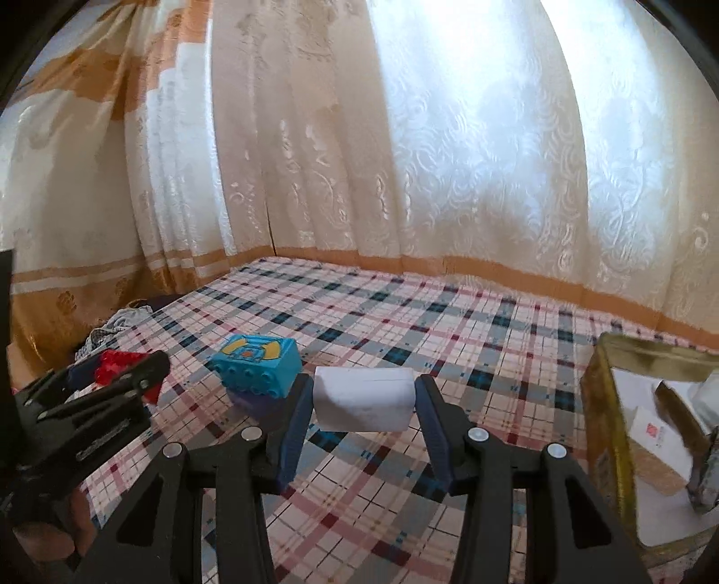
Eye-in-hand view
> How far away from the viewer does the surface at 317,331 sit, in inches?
12.5 in
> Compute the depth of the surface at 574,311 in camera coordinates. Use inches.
11.7 in
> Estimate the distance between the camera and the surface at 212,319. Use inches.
14.4 in
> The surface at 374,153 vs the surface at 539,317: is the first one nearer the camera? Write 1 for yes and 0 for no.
0
